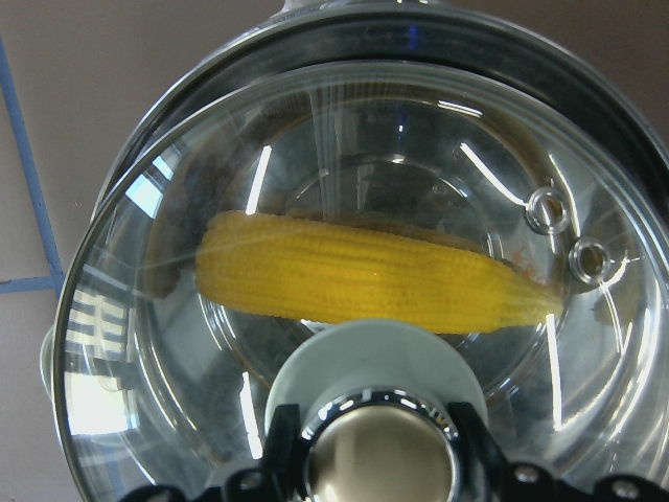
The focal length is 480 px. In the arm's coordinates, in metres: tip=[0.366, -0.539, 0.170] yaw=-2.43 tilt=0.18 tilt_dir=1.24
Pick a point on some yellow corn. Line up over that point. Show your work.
Yellow corn: at (261, 264)
Spot straight below the gripper: (373, 429)
Gap right in the image: about -0.058 m
Gap up in the image: about 0.041 m
Image right, in the arm's axes = (cos(yaw), sin(yaw)) = (cos(-2.43), sin(-2.43)) = (-0.757, -0.653)
Image up, in the arm's axes = (-sin(yaw), cos(yaw)) = (0.653, -0.757)
Move = gap right * image right + gap up * image up = -0.058 * (-0.757, -0.653) + 0.041 * (0.653, -0.757) = (0.071, 0.007) m
New position = tip + move = (0.366, -0.539) + (0.071, 0.007) = (0.437, -0.532) m
Length of the move = sqrt(0.071^2 + 0.007^2) = 0.071 m
Lined up already (within 0.02 m)? 0.071 >= 0.02, so no
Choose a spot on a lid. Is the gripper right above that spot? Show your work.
Lid: at (419, 194)
Spot straight below the gripper: (373, 429)
Gap right in the image: about 0.015 m
Gap up in the image: about 0.071 m
Image right, in the arm's axes = (cos(yaw), sin(yaw)) = (cos(-2.43), sin(-2.43)) = (-0.757, -0.653)
Image up, in the arm's axes = (-sin(yaw), cos(yaw)) = (0.653, -0.757)
Move = gap right * image right + gap up * image up = 0.015 * (-0.757, -0.653) + 0.071 * (0.653, -0.757) = (0.035, -0.064) m
New position = tip + move = (0.366, -0.539) + (0.035, -0.064) = (0.401, -0.603) m
Length of the move = sqrt(0.035^2 + (-0.064)^2) = 0.073 m
Lined up (within 0.02 m)? 0.073 >= 0.02, so no
